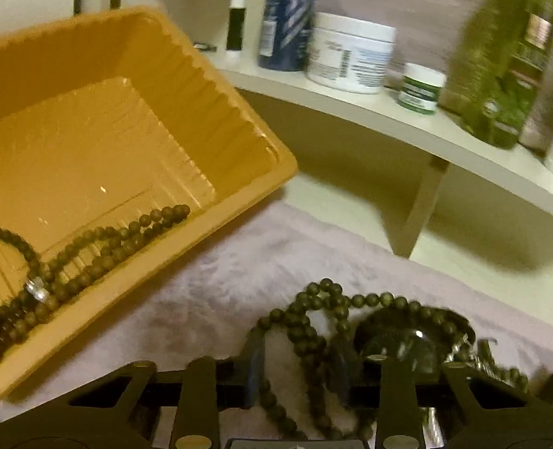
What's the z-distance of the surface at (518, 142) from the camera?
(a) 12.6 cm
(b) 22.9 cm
(b)
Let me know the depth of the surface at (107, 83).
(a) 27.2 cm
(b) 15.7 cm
(a)
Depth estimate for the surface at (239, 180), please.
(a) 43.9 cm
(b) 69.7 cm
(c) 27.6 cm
(c)
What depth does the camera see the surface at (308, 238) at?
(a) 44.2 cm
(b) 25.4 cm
(b)
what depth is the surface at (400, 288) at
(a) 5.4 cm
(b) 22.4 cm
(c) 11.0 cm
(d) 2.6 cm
(b)
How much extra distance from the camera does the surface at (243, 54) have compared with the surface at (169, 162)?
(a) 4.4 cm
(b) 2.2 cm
(a)
